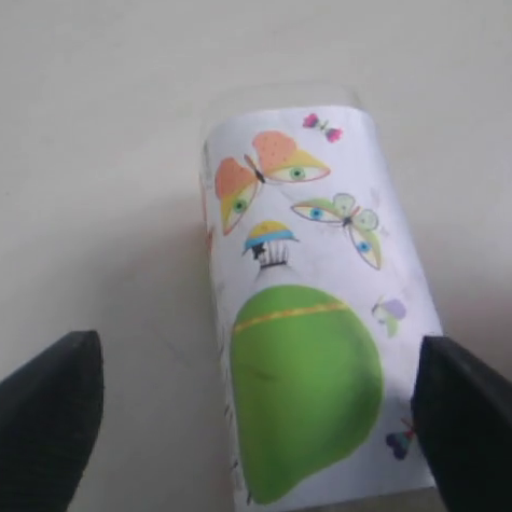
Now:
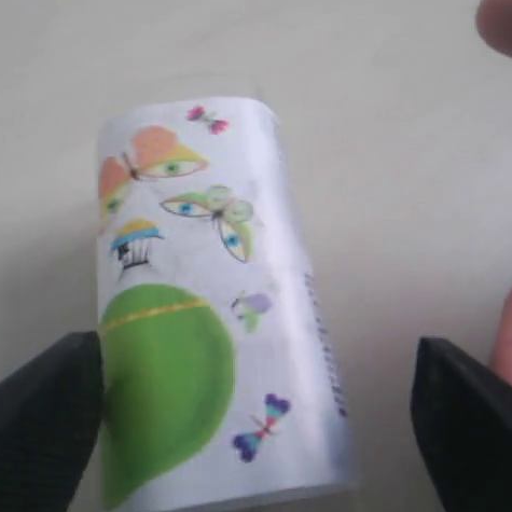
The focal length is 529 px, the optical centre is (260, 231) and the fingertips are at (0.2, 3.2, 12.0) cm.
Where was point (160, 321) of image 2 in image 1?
[304, 321]
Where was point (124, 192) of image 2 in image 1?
[250, 194]
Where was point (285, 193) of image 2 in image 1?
[399, 203]
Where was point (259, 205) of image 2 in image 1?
[382, 214]
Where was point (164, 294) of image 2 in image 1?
[306, 295]
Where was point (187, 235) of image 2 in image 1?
[320, 239]
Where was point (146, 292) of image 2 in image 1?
[287, 292]
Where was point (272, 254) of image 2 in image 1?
[400, 262]
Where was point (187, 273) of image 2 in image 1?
[325, 276]
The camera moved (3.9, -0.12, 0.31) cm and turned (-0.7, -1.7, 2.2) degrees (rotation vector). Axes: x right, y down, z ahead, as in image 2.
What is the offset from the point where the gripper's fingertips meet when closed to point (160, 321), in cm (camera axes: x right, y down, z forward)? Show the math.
In image 1: (304, 321)
Lens distortion: small
With the camera's turn undone = (304, 321) rotated by (0.7, 1.7, -2.2) degrees = (323, 313)
Parallax in x = 323 - 160 = 163 px
Pixels from centre = 323 - 260 = 63 px
Depth = (focal length × move right - pixels from centre × move ahead) / parallax = (529 × 3.9 - 63 × 0.31) / 163 = (2063.1 - 19.53) / 163 = 2043.57 / 163 = 12.5 cm
Right of the camera = (x - centre x) × depth / focal length = (160 - 260) × 12.5 / 529 = -2.4 cm
Down from the camera = (y - centre y) × depth / focal length = (321 - 231) × 12.5 / 529 = 2.1 cm
Offset = (right, down, depth) - fingertips = (-2.4, 2.1, 12.5) - (0.2, 3.2, 12.0) = (-2.6, -1.1, 0.5) cm
Between the fingers? maybe
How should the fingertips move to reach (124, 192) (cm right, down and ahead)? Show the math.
In image 1: (250, 194)
Lens distortion: small
With the camera's turn undone = (250, 194) rotated by (0.7, 1.7, -2.2) degrees = (264, 188)
Parallax in x = 264 - 124 = 140 px
Pixels from centre = 264 - 260 = 4 px
Depth = (focal length × move right - pixels from centre × move ahead) / parallax = (529 × 3.9 - 4 × 0.31) / 140 = (2063.1 - 1.24) / 140 = 2061.86 / 140 = 14.7 cm
Right of the camera = (x - centre x) × depth / focal length = (124 - 260) × 14.7 / 529 = -3.8 cm
Down from the camera = (y - centre y) × depth / focal length = (192 - 231) × 14.7 / 529 = -1.1 cm
Offset = (right, down, depth) - fingertips = (-3.8, -1.1, 14.7) - (0.2, 3.2, 12.0) = (-4.0, -4.3, 2.7) cm
Between the fingers? no
